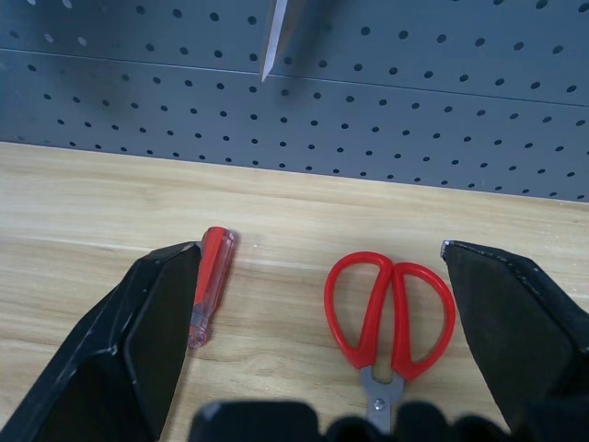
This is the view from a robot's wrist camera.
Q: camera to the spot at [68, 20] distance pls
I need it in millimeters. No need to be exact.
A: 249 mm from the camera.
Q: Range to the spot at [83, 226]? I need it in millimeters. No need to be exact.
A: About 294 mm from the camera.
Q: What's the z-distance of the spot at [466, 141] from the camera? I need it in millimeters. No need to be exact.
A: Somewhere near 279 mm.
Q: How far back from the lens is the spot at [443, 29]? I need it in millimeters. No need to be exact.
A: Its depth is about 219 mm.
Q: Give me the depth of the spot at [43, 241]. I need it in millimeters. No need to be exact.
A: Maybe 284 mm.
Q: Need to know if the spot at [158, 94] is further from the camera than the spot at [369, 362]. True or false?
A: True.
